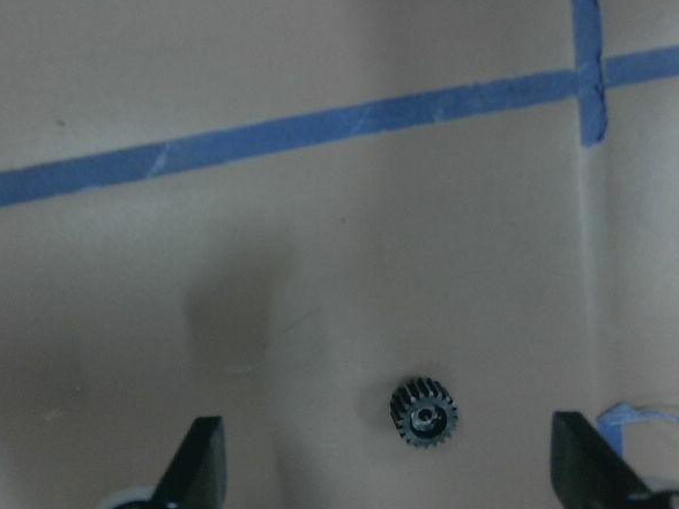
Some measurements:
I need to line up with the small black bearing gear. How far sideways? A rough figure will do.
15 millimeters right.
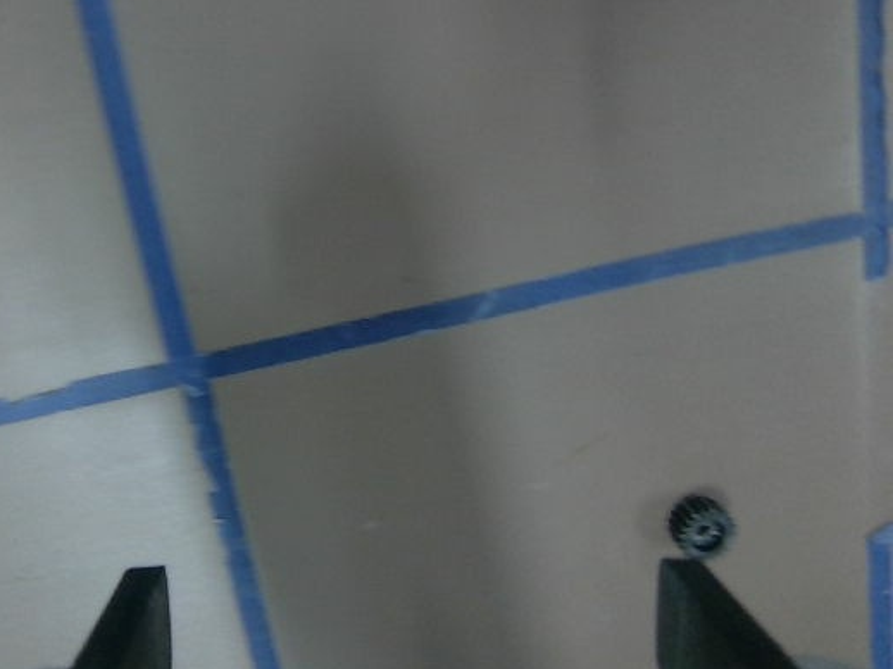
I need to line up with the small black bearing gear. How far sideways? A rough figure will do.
116 millimeters right.
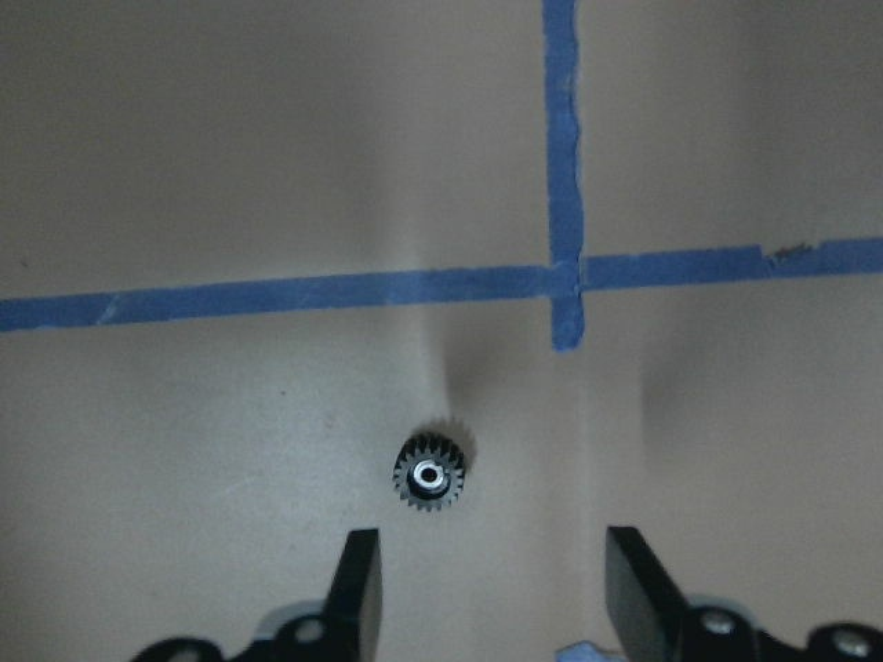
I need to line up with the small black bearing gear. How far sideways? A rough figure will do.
16 millimeters left.
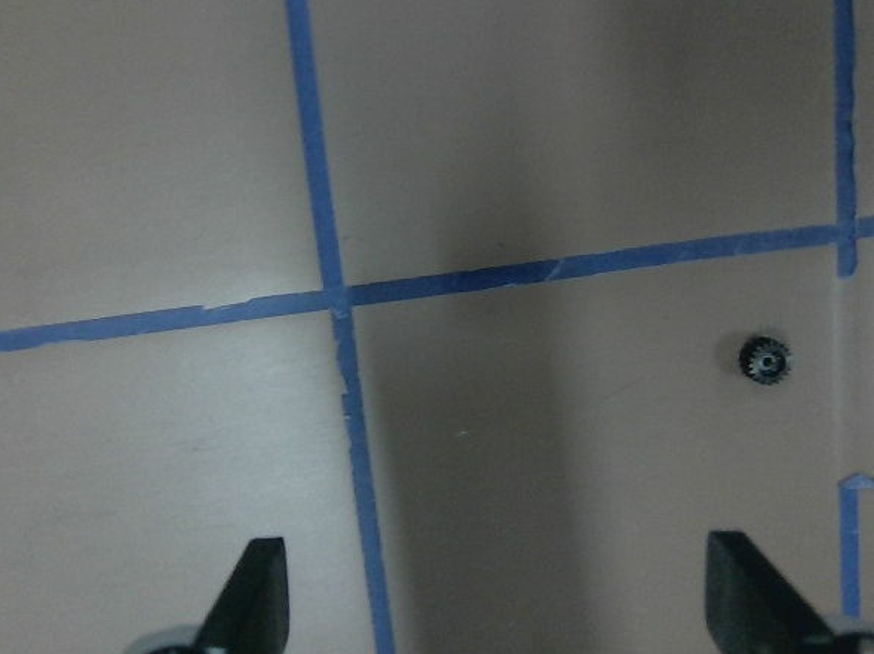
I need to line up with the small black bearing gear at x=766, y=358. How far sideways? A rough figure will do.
143 millimeters right.
